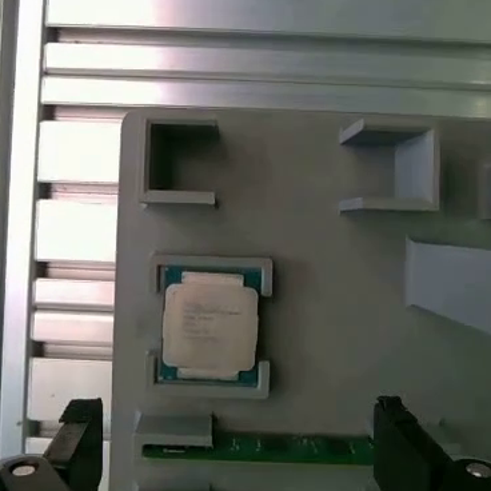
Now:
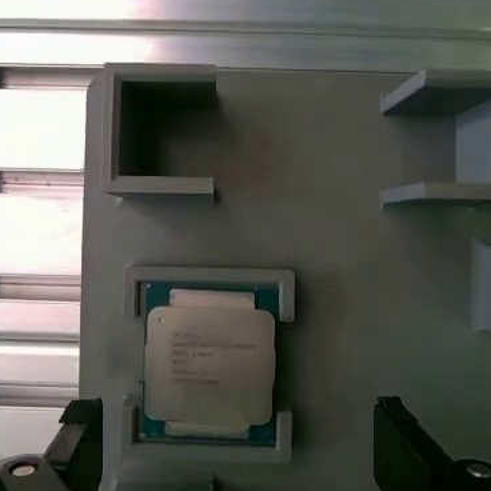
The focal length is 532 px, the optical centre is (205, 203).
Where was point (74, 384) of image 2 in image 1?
[109, 344]
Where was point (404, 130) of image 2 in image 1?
[356, 156]
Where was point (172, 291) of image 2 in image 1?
[184, 273]
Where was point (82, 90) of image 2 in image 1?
[117, 122]
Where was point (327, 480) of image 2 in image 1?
[296, 415]
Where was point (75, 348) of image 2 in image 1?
[110, 316]
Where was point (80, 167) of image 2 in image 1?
[115, 180]
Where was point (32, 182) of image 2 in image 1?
[77, 191]
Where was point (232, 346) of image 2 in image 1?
[227, 313]
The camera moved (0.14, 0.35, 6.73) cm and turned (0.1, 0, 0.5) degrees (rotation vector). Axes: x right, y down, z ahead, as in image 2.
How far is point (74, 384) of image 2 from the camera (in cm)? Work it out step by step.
Match in image 1: (109, 344)
Lens distortion: small
Corrected for the turn = (109, 344) rotated by (-0.1, 0, -0.5) degrees = (110, 346)
Parallax in y = 346 - 384 = -38 px
Pixels from centre = 346 - 203 = 143 px
Depth = (focal length × move down - pixels from centre × move ahead) / parallax = (532 × 0.35 - 143 × 6.73) / (-38) = (186.2 - 962.39) / (-38) = -776.19 / (-38) = 20.4 cm
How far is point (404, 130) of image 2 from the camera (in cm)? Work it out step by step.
Match in image 1: (356, 156)
Lens distortion: small
Corrected for the turn = (356, 156) rotated by (-0.1, 0, -0.5) degrees = (356, 156)
Parallax in x = 356 - 404 = -48 px
Pixels from centre = 356 - 205 = 151 px
Depth = (focal length × move right - pixels from centre × move ahead) / parallax = (532 × 0.14 - 151 × 6.73) / (-48) = (74.48 - 1016.23) / (-48) = -941.75 / (-48) = 19.6 cm
